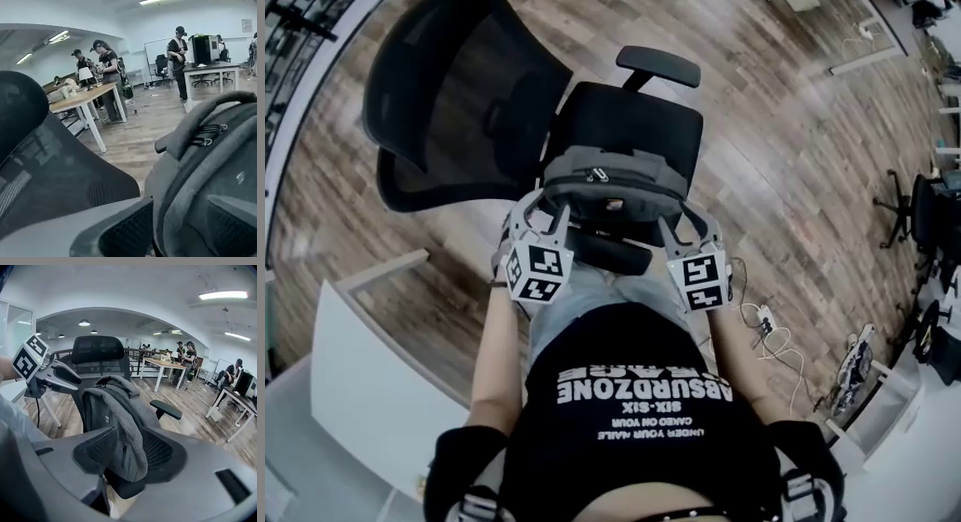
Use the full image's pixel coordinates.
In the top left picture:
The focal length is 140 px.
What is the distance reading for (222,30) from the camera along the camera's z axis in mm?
3996

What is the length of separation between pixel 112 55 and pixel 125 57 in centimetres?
387.9

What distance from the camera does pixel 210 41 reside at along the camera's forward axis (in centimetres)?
179.9

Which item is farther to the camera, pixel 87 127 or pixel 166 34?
pixel 166 34

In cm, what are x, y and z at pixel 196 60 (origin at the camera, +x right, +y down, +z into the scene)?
(98.3, -107.8, 187.1)

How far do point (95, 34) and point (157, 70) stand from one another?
106.37 inches

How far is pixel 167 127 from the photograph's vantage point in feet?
6.852

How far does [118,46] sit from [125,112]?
4.285 metres

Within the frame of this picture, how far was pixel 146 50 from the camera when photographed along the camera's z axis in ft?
18.128

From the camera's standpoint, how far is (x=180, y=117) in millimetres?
2260

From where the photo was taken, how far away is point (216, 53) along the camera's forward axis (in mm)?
1910

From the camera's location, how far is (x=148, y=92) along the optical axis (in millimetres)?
4731

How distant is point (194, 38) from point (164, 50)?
400.2 centimetres

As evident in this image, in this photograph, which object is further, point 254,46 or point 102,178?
point 254,46

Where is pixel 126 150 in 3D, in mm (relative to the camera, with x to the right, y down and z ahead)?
(-36, 290, 1915)

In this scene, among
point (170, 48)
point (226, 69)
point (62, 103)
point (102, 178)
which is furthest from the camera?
point (170, 48)

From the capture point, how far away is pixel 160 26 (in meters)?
4.849

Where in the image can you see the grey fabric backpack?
(230, 155)
